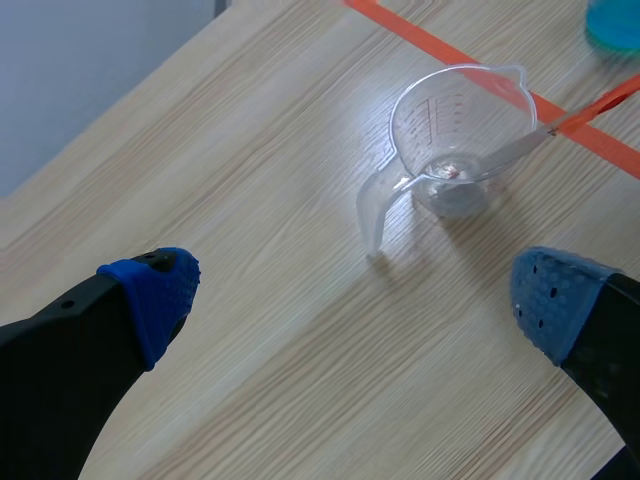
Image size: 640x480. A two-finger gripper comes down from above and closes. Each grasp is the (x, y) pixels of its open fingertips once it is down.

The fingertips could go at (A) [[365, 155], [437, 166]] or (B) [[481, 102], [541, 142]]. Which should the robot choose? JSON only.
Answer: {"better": "A", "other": "too_narrow"}

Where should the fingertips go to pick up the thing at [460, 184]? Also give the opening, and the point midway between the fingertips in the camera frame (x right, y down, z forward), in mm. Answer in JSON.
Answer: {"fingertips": [[436, 172], [453, 219]], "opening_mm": 39, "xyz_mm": [86, -37, 277]}

